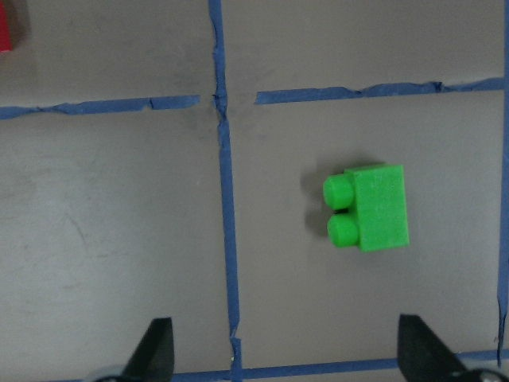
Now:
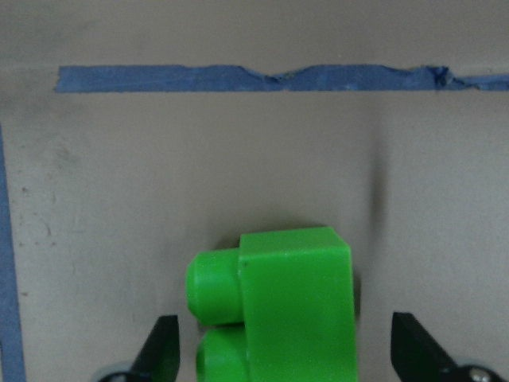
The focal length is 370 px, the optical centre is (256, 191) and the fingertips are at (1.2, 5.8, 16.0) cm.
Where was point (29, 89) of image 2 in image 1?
[242, 103]
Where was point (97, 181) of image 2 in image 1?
[274, 145]
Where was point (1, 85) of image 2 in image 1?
[229, 102]
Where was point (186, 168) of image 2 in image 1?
[317, 137]
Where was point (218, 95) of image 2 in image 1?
[332, 101]
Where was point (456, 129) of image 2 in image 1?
[446, 111]
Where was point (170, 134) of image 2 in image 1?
[309, 121]
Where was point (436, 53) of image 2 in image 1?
[436, 74]
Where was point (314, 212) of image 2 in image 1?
[379, 155]
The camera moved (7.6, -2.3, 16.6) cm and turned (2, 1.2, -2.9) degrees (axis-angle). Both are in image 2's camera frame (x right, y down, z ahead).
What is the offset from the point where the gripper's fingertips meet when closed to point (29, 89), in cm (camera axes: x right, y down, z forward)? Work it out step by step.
In image 1: (242, 103)
Lens distortion: small
Corrected for the turn = (242, 103) rotated by (-2, -1.2, 2.9) degrees = (238, 116)
Shift in x = 238 - 29 = 209 px
Pixels from centre = 238 - 256 = -18 px
Depth = (focal length * move right - pixels from centre * move ahead) / shift = (370 * 7.6 - (-18) * 16.6) / 209 = (2812 - (-298.8)) / 209 = 3110.8 / 209 = 14.9 cm
Right of the camera = (x - centre x) * depth / focal length = (29 - 256) * 14.9 / 370 = -9.1 cm
Down from the camera = (y - centre y) * depth / focal length = (89 - 191) * 14.9 / 370 = -4.1 cm
Offset = (right, down, depth) - fingertips = (-9.1, -4.1, 14.9) - (1.2, 5.8, 16.0) = (-10.3, -9.9, -1.1) cm
Between the fingers? no
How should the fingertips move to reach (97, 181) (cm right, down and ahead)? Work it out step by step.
In image 1: (274, 145)
Lens distortion: small
Corrected for the turn = (274, 145) rotated by (-2, -1.2, 2.9) degrees = (268, 159)
Shift in x = 268 - 97 = 171 px
Pixels from centre = 268 - 256 = 12 px
Depth = (focal length * move right - pixels from centre * move ahead) / shift = (370 * 7.6 - 12 * 16.6) / 171 = (2812 - 199.2) / 171 = 2612.8 / 171 = 15.3 cm
Right of the camera = (x - centre x) * depth / focal length = (97 - 256) * 15.3 / 370 = -6.6 cm
Down from the camera = (y - centre y) * depth / focal length = (181 - 191) * 15.3 / 370 = -0.4 cm
Offset = (right, down, depth) - fingertips = (-6.6, -0.4, 15.3) - (1.2, 5.8, 16.0) = (-7.8, -6.2, -0.7) cm
Between the fingers? no
